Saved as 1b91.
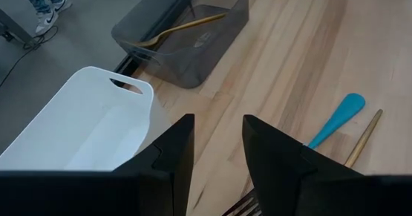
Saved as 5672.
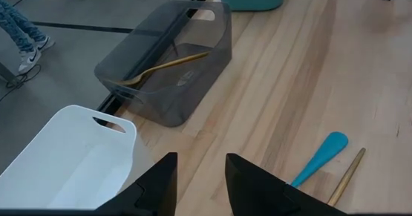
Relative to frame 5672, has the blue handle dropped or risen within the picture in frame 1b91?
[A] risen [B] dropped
A

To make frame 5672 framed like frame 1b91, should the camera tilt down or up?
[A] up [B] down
B

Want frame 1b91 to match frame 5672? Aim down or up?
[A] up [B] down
A

